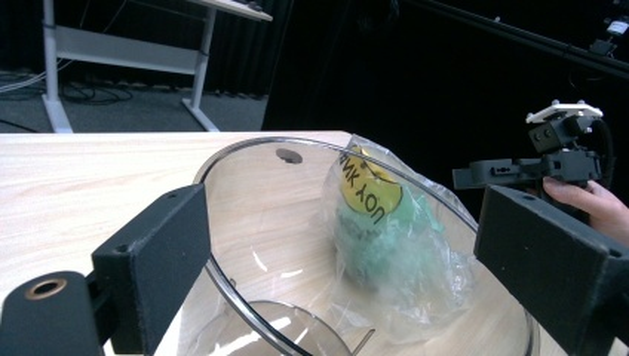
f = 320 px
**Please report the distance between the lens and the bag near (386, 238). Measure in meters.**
0.21

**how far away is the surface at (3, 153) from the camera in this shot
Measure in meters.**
0.33

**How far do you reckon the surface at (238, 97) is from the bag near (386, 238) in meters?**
2.63

